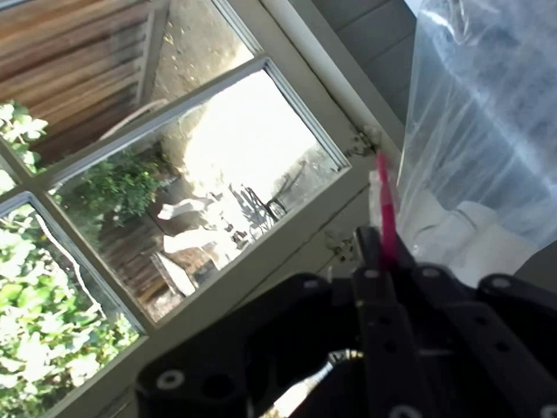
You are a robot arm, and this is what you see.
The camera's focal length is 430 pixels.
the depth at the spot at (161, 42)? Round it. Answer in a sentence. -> From the lens, the spot at (161, 42) is about 30 inches away.
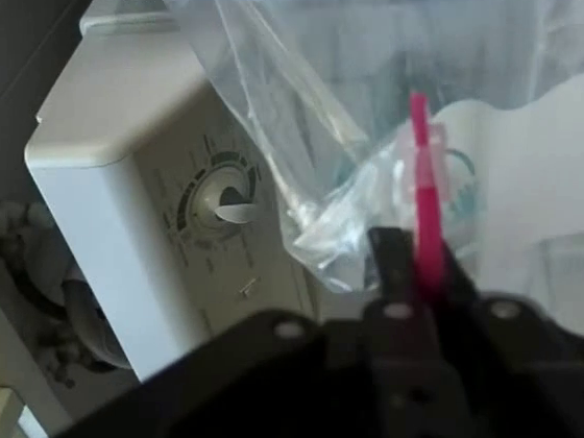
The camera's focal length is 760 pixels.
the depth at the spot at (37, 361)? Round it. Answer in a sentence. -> From the lens, the spot at (37, 361) is about 33 inches away.
